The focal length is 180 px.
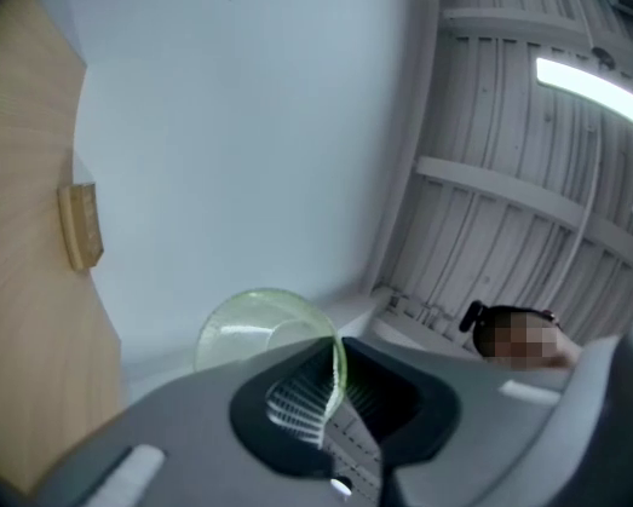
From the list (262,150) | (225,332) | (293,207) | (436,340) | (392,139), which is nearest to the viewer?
(225,332)

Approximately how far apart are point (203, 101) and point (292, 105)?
335 millimetres

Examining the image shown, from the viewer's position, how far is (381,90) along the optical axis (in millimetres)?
826

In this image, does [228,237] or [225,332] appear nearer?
[225,332]

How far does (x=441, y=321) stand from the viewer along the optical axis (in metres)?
1.484

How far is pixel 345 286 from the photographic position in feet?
4.838

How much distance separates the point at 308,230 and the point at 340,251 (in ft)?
1.158

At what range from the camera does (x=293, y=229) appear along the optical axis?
2.930ft

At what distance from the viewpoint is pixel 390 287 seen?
72.59 inches

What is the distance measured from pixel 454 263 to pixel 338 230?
43.62 inches

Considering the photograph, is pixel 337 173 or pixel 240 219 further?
pixel 337 173

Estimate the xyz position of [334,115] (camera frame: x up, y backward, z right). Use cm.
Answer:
(65.7, -73.9, 7.8)

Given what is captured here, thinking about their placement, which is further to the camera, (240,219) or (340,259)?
(340,259)

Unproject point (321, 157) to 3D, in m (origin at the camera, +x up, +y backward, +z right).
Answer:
(0.457, -0.810, 0.019)

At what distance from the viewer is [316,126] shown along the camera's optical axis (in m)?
0.714

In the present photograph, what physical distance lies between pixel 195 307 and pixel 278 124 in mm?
832

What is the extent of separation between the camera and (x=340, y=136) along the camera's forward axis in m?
0.819

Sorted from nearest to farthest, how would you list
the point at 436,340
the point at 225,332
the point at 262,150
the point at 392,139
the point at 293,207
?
the point at 225,332 → the point at 262,150 → the point at 293,207 → the point at 392,139 → the point at 436,340

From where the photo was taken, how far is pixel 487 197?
107.0 centimetres

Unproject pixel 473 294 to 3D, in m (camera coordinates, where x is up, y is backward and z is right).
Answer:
(-0.368, -1.247, 1.351)

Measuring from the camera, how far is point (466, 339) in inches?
51.75

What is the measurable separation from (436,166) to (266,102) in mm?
1224

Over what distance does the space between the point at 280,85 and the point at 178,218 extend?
60.8 cm
